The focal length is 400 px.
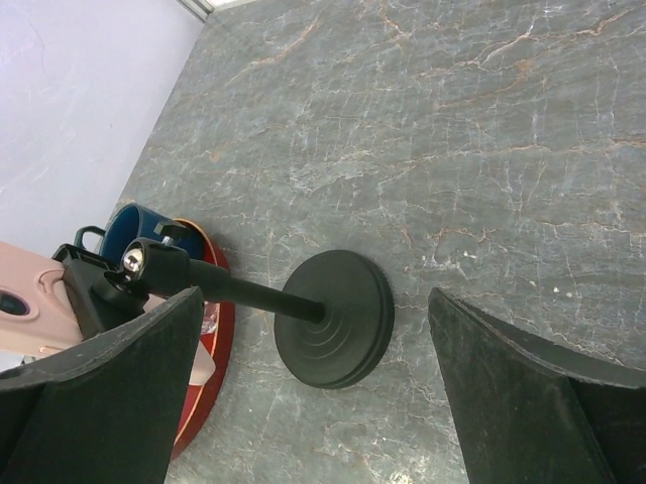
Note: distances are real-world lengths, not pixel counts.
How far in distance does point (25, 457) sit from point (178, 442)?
354 millimetres

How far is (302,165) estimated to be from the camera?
0.42m

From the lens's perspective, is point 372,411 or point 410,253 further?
point 410,253

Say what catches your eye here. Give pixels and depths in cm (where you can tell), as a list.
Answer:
- blue mug (136, 227)
- thin post (233, 292): 24.4 cm

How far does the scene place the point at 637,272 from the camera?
212 millimetres

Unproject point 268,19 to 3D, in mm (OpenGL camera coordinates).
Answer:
(-77, 328, -575)

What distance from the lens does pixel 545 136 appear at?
26.7 centimetres

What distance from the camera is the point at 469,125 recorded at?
1.008 ft

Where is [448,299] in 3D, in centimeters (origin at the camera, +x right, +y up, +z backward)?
(4.2, -1.9, -13.0)

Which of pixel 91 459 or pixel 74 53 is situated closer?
pixel 91 459

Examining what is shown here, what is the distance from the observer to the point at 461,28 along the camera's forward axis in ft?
1.13

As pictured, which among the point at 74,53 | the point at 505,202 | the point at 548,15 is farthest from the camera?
the point at 74,53

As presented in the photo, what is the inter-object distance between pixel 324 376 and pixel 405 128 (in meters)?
0.22

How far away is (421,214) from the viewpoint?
0.31m

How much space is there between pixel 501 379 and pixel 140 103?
0.83 metres

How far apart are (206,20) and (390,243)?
2.126 feet

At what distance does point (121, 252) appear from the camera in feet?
1.53

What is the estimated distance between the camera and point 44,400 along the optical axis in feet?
0.21
